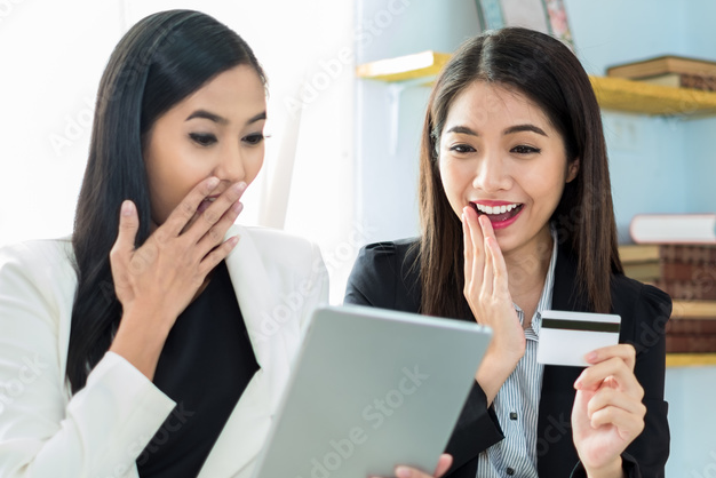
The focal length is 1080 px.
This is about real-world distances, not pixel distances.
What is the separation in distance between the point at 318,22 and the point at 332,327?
1751 millimetres

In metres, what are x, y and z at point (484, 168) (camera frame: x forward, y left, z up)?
(1.82, -0.21, 0.12)

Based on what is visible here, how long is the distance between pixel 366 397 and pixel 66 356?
521mm

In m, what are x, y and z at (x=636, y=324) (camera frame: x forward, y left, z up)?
(1.90, -0.50, -0.15)

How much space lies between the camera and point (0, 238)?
227 cm

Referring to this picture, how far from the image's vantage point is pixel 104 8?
2401 millimetres

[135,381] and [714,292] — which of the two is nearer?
[135,381]

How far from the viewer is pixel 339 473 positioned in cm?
121

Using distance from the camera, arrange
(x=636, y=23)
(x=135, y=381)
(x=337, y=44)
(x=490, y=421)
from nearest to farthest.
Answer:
1. (x=135, y=381)
2. (x=490, y=421)
3. (x=337, y=44)
4. (x=636, y=23)

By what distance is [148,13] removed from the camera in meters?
2.47

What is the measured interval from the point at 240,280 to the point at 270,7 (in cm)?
124

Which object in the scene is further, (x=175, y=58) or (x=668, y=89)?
(x=668, y=89)

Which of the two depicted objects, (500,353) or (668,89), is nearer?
(500,353)

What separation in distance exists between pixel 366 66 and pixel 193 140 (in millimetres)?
1281

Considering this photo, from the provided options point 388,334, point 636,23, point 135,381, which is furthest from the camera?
point 636,23

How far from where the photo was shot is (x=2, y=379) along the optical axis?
1.41 meters

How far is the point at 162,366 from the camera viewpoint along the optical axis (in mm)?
1540

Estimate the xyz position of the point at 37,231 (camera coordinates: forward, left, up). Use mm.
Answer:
(2312, 674, 15)

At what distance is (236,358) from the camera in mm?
1573

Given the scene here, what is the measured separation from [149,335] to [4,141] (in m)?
1.04

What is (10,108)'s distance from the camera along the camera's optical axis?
2309mm

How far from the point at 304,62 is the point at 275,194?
350 millimetres

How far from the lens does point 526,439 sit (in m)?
1.80
